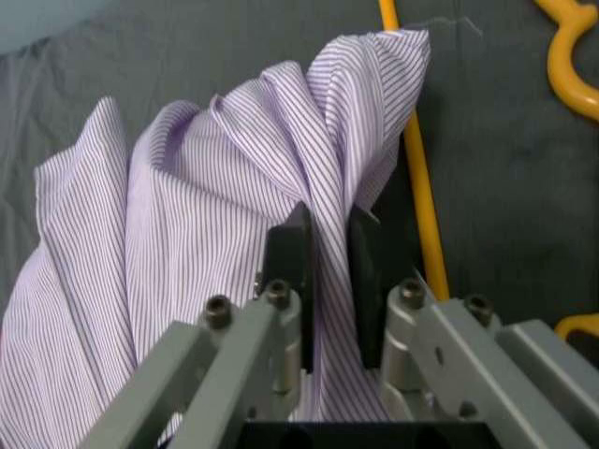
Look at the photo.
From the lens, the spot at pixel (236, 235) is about 14.8 centimetres away.
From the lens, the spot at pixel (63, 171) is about 19.6 centimetres away.
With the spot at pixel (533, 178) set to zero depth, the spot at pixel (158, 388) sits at -10.7 centimetres.
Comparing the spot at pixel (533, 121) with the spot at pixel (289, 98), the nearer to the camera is the spot at pixel (289, 98).
